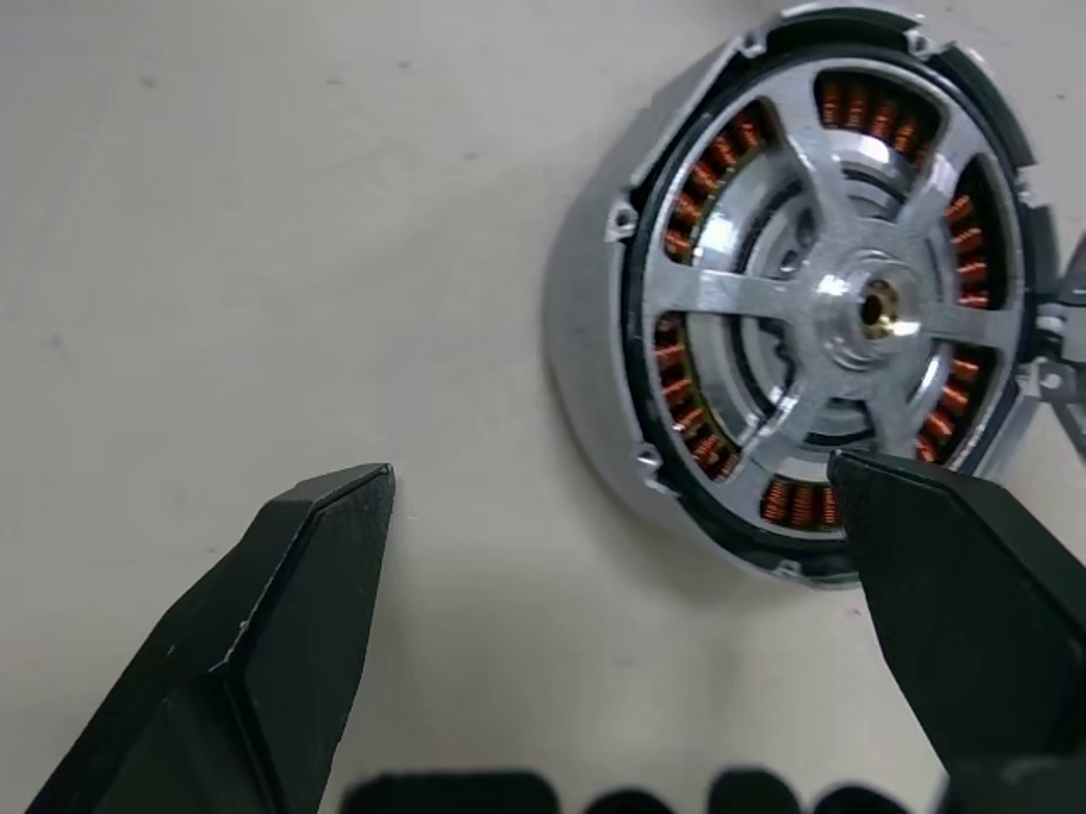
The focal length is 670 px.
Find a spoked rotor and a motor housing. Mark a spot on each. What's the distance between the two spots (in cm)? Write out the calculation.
Spoked rotor: pixel (847, 304), depth ≈ 10.8 cm
Motor housing: pixel (596, 367), depth ≈ 10.5 cm
Difference across the image ≈ 4.2 cm
Depth difference = 10.8 - 10.5 = 0.3 cm
Distance = sqrt(difference across the image^2 + depth difference^2) = sqrt(4.2^2 + 0.3^2) = 4.2 cm
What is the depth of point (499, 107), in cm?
11.8
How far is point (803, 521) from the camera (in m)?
0.114
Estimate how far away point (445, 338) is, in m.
0.116
